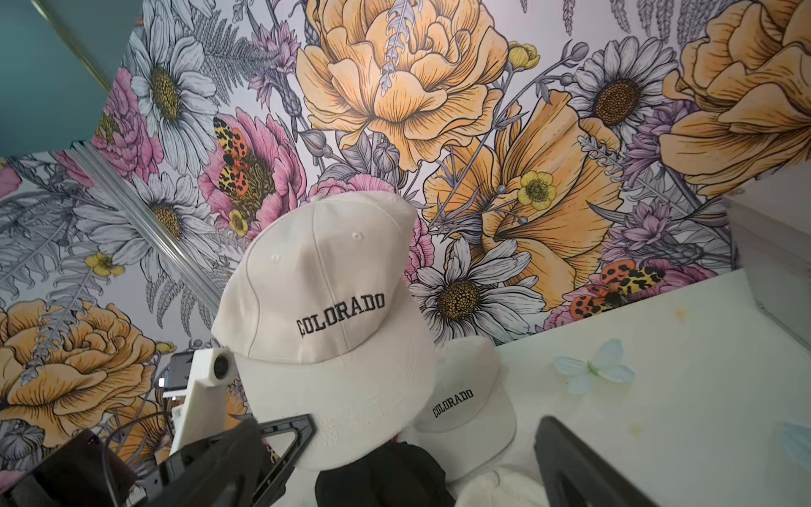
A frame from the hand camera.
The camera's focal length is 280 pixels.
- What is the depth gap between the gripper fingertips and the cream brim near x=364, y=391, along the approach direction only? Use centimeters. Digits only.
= 10.8
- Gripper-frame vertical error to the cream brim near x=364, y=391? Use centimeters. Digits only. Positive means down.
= 10.9
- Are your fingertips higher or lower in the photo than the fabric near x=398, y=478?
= higher
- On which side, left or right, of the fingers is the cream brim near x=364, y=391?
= left
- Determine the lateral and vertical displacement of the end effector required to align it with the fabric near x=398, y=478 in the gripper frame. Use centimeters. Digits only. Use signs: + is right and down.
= (-0.1, 31.2)
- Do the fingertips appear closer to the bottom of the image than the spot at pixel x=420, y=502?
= no
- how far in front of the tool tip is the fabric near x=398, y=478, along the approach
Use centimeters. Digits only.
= 15.5
